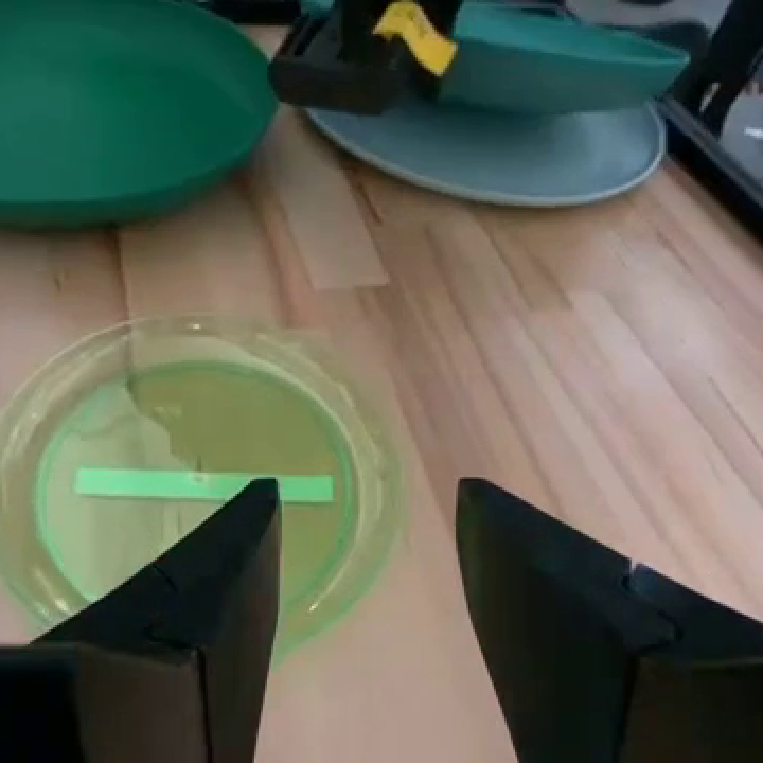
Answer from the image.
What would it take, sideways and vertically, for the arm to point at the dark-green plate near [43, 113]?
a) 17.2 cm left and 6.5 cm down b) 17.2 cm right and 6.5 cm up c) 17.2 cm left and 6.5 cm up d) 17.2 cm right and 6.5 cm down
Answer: c) 17.2 cm left and 6.5 cm up
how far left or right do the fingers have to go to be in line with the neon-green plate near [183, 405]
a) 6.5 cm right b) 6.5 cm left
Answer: b) 6.5 cm left
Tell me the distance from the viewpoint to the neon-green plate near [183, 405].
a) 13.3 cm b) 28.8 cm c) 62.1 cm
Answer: b) 28.8 cm
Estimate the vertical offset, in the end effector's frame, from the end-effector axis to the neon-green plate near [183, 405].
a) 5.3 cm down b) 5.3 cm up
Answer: a) 5.3 cm down
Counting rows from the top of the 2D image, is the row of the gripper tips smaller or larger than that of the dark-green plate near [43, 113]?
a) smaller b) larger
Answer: b) larger
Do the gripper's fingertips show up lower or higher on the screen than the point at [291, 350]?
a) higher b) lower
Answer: b) lower
